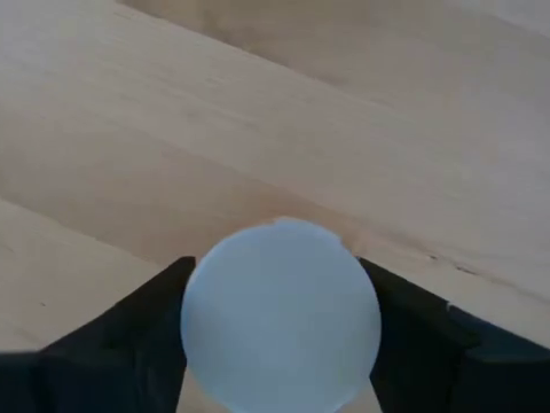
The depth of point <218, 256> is 0.082m.
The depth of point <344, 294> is 0.083m.
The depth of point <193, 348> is 0.081m.
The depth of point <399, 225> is 0.150m.
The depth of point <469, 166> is 0.151m.
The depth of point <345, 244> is 0.150m.
